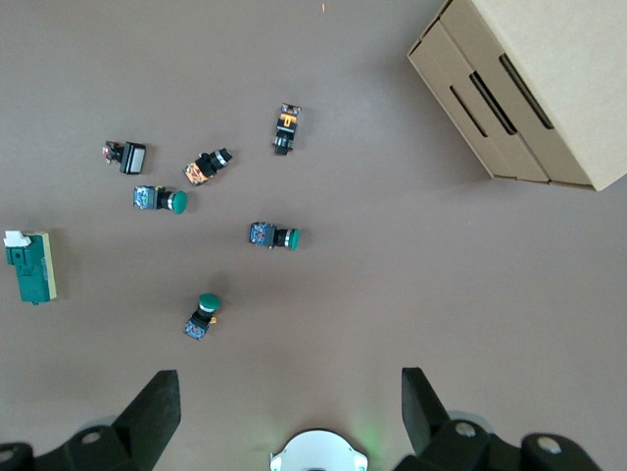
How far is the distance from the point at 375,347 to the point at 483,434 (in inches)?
24.01

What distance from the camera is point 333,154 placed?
622 millimetres

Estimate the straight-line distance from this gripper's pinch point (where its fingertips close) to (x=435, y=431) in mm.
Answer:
70

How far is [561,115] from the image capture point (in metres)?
0.362

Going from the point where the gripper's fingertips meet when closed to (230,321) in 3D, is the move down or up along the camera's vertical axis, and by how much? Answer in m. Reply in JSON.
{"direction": "down", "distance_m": 0.093}

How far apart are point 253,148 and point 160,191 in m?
0.168

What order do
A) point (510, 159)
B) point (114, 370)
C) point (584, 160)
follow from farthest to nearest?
1. point (114, 370)
2. point (510, 159)
3. point (584, 160)

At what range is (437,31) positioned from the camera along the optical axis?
44.5 cm

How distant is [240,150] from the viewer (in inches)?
24.61

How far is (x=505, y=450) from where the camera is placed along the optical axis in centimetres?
10.2

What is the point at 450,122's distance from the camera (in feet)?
1.987

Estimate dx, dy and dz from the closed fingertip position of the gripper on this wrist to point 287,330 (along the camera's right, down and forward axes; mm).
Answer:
(-40, 109, 524)

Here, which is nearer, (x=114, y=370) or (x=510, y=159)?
(x=510, y=159)

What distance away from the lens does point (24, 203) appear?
65.5 centimetres

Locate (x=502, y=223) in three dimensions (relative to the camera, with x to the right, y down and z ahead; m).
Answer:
(0.314, -0.023, 0.636)

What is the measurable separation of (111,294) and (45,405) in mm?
279

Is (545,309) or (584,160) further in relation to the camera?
(545,309)

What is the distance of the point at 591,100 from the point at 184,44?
553mm

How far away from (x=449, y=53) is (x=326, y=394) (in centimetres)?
59.6

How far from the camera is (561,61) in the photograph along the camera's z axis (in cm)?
35.2

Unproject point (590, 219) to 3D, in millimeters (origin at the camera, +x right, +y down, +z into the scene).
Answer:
(460, -30, 630)

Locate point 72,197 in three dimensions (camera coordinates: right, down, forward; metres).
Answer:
(-0.420, -0.068, 0.650)

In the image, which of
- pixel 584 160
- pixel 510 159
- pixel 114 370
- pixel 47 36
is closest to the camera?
pixel 584 160

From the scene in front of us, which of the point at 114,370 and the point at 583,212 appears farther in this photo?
the point at 114,370

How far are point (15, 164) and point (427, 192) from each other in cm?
70.1

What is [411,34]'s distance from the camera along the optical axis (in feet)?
1.905

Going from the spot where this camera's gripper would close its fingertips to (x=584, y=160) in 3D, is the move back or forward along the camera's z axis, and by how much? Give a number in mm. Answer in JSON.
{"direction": "forward", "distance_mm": 207}
